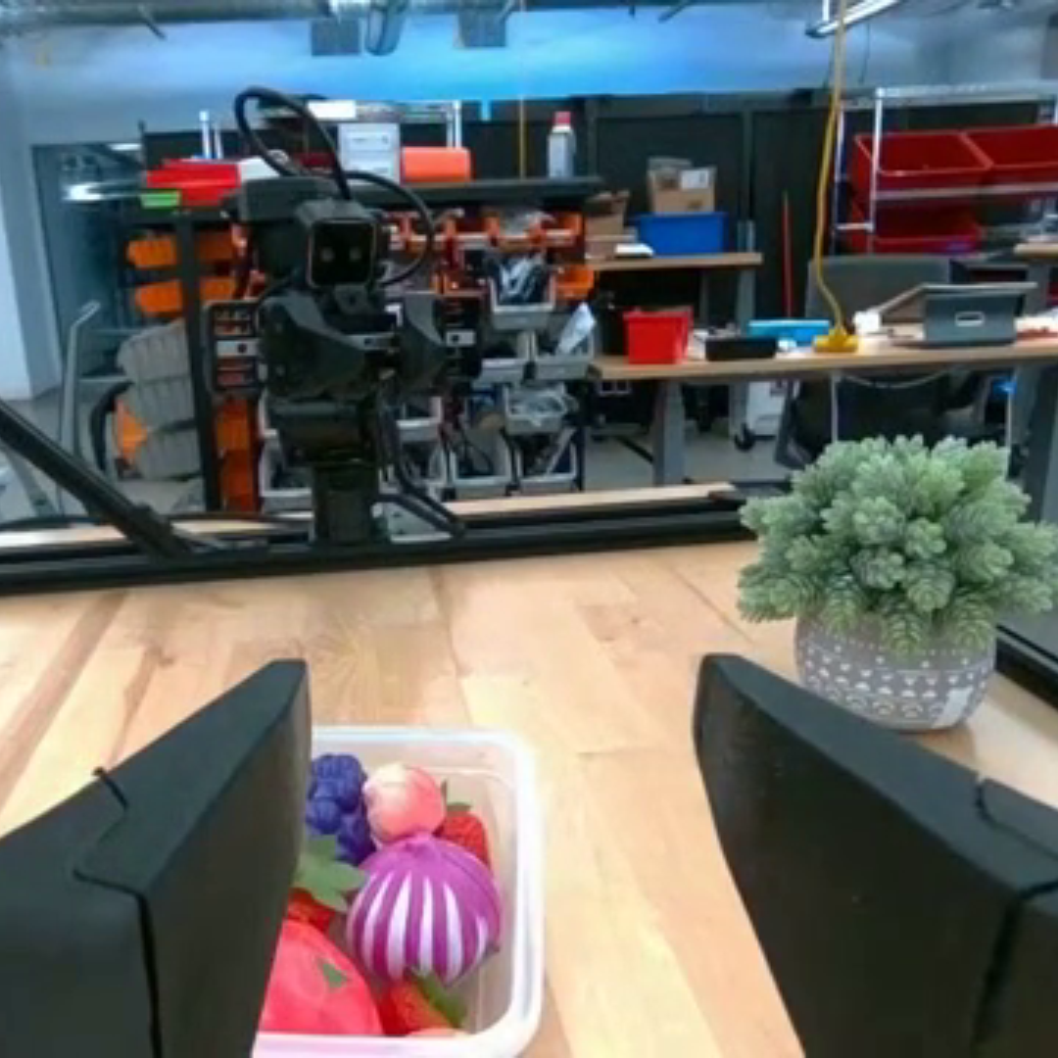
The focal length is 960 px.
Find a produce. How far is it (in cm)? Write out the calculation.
Position in the image: (427, 906)
Edges: (422, 973), (428, 835)
Span in pixels = sqrt((428 - 422)**2 + (973 - 835)**2) = 138 px
Actual span ~ 4.6 cm
Distance = focal length * actual span / span in pixels = 960 * 4.6 / 138 = 32.0 cm
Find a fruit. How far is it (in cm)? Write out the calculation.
Position in the image: (401, 792)
Edges: (364, 808), (439, 793)
Span in pixels = sqrt((439 - 364)**2 + (808 - 793)**2) = 76 px
Actual span ~ 2.8 cm
Distance = focal length * actual span / span in pixels = 960 * 2.8 / 76 = 35.4 cm
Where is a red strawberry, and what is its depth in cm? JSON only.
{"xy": [459, 833], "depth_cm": 35.8}
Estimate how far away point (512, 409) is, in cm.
231.9
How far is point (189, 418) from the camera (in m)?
2.829
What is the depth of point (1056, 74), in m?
4.715
